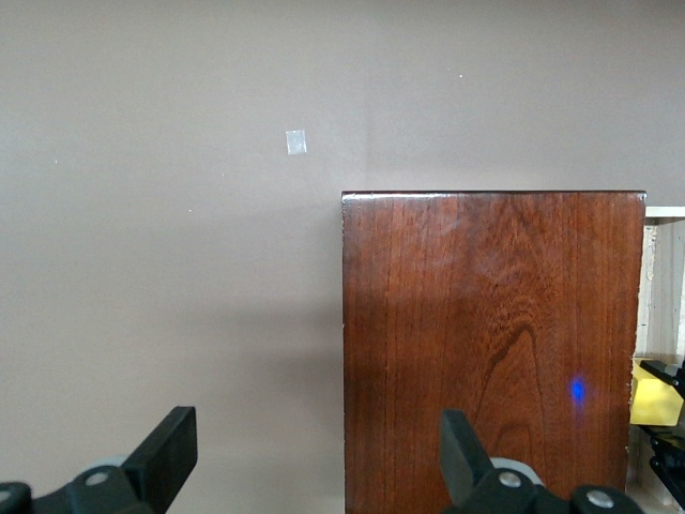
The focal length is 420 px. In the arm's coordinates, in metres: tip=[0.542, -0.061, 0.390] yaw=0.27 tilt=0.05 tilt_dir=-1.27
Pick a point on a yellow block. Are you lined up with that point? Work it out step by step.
Yellow block: pixel (657, 404)
Going straight down, the gripper lands at: (337, 268)
Gap right in the image ≈ 0.318 m
Gap up in the image ≈ -0.117 m
Image right, in the arm's axes = (cos(yaw), sin(yaw)) = (cos(0.27), sin(0.27)) = (0.964, 0.267)
Image up, in the arm's axes = (-sin(yaw), cos(yaw)) = (-0.267, 0.964)
Move = gap right * image right + gap up * image up = 0.318 * (0.964, 0.267) + (-0.117) * (-0.267, 0.964) = (0.338, -0.028) m
New position = tip + move = (0.542, -0.061) + (0.338, -0.028) = (0.880, -0.089) m
Distance to move = sqrt(0.338^2 + (-0.028)^2) = 0.339 m
Lined up (within 0.02 m)? 0.339 >= 0.02, so no
